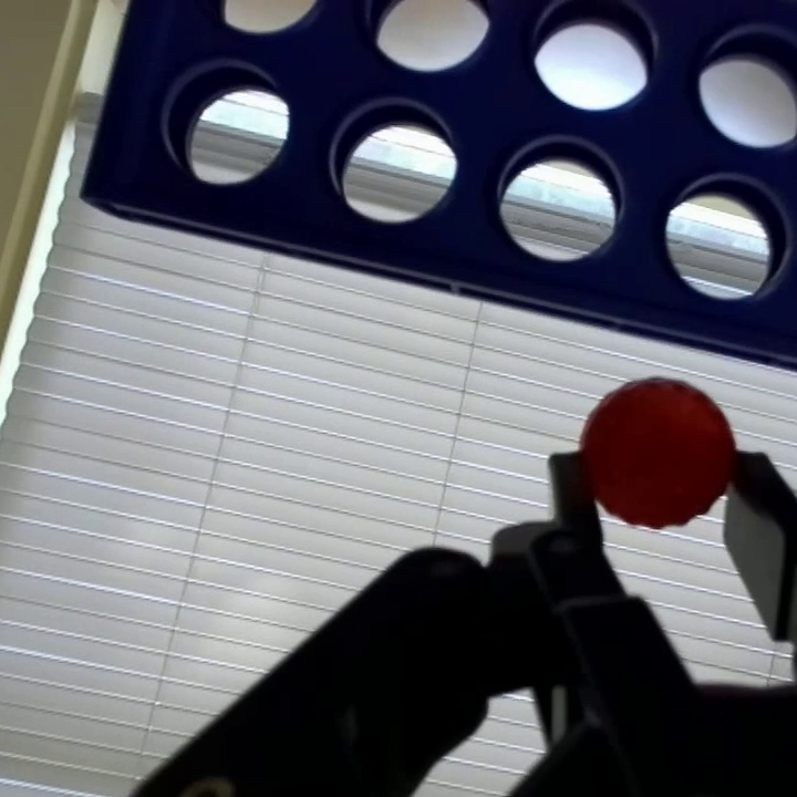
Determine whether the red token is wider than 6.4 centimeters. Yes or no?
no
